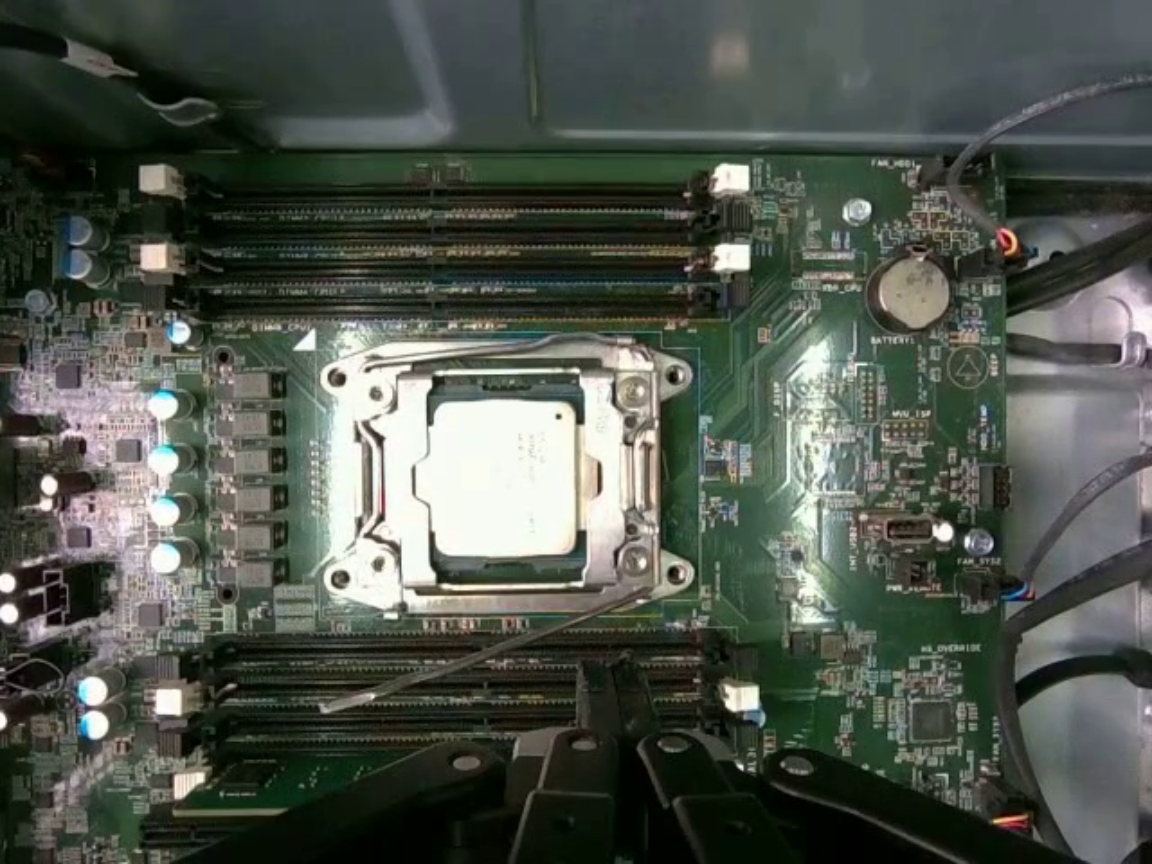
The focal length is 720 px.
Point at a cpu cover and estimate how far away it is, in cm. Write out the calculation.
Location: (634, 472)
Edge pixels: (357, 474), (659, 474)
Apparent size = 659 - 357 = 302 px
Physical size ~ 8.3 cm
Depth = focal length * physical size / apparent size = 720 * 8.3 / 302 = 19.8 cm
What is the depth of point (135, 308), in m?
0.20
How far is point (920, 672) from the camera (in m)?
0.20
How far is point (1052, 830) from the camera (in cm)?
19.3
